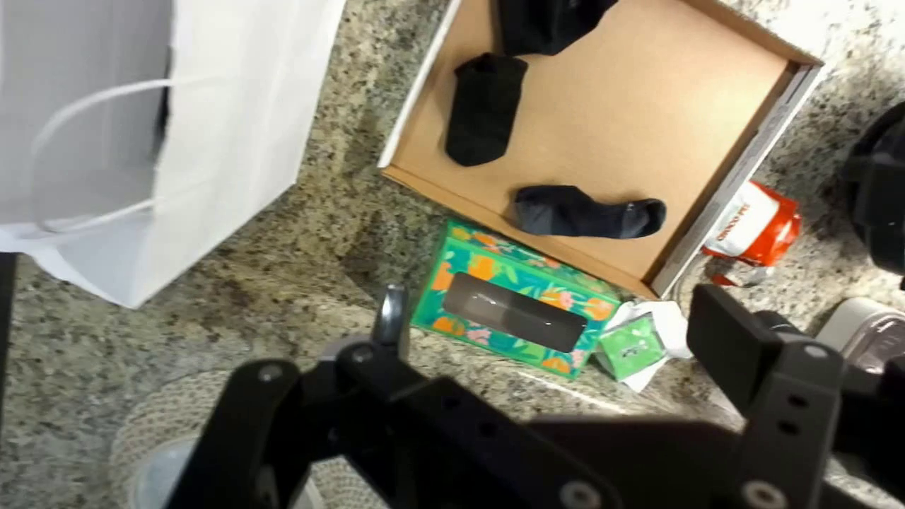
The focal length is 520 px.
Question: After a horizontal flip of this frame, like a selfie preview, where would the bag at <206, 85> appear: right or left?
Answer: right

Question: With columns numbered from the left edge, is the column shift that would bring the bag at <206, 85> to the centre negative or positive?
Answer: positive

